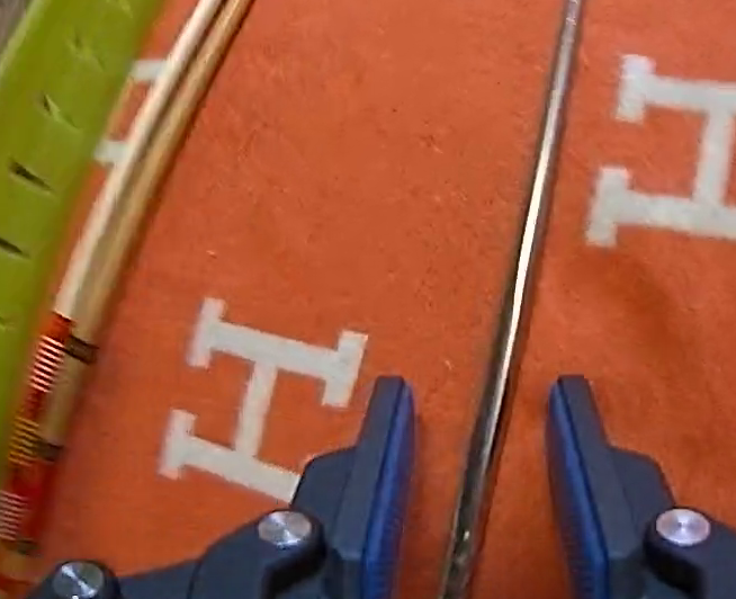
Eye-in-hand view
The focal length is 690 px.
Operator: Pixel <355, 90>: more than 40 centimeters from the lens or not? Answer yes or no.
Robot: no
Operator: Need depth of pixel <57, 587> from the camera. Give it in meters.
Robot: 0.074 meters
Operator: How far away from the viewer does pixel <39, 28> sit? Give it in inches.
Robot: 6.5 inches
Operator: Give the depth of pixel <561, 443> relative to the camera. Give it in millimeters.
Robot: 103 millimeters
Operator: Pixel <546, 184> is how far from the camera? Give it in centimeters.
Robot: 13.7 centimeters
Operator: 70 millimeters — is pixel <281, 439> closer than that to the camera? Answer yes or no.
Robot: no
